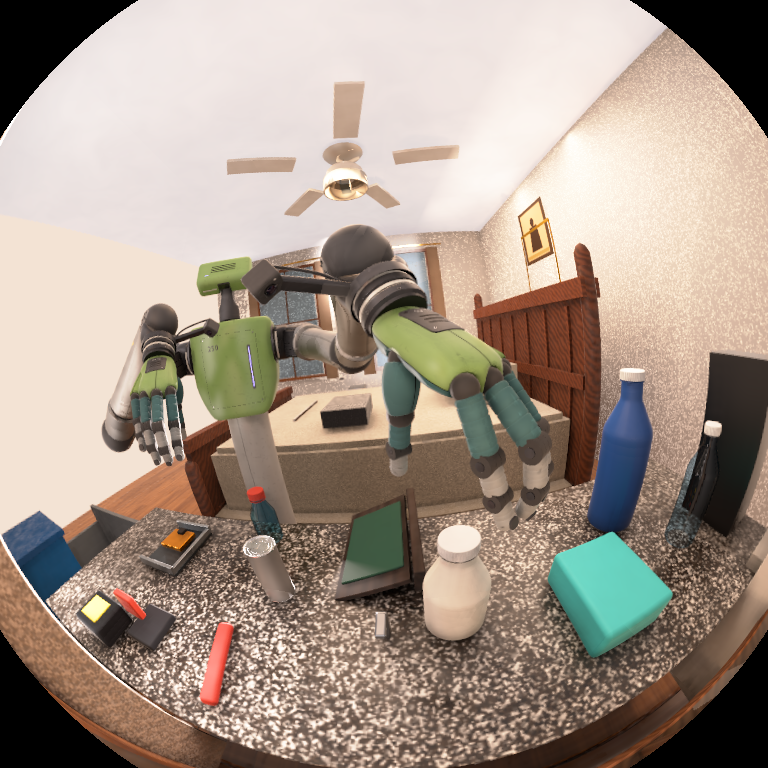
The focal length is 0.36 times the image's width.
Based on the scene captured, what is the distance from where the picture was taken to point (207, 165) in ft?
4.827

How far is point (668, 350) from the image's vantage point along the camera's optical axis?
106.2cm

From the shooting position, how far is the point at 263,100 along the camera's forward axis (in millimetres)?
986

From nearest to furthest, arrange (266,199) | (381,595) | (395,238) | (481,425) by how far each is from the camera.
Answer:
(481,425), (381,595), (266,199), (395,238)

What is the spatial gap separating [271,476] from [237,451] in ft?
0.478

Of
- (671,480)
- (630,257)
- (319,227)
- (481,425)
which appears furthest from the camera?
(319,227)

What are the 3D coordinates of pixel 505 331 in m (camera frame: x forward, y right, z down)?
(2.300, 1.103, -0.477)

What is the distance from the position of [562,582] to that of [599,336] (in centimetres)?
132.2

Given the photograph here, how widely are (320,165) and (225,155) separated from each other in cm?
90.3

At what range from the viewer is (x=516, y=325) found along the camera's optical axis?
2.052 metres

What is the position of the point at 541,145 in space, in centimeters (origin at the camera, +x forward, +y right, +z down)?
(157.4, 147.6, -223.6)

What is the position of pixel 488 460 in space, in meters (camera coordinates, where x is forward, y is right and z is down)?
(0.138, 0.057, 0.042)

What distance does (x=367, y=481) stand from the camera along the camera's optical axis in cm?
143.7

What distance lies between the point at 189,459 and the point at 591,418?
2344mm

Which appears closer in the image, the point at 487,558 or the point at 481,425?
the point at 481,425

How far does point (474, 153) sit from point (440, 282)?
2.408 metres

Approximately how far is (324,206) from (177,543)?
3.512 meters

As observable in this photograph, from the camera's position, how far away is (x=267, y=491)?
0.848 metres

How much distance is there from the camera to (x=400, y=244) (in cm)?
415.8

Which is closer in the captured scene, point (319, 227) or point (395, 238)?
point (319, 227)

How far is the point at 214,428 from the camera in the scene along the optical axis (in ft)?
5.294

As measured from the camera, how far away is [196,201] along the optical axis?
1934 millimetres

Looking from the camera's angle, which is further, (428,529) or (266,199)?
(266,199)
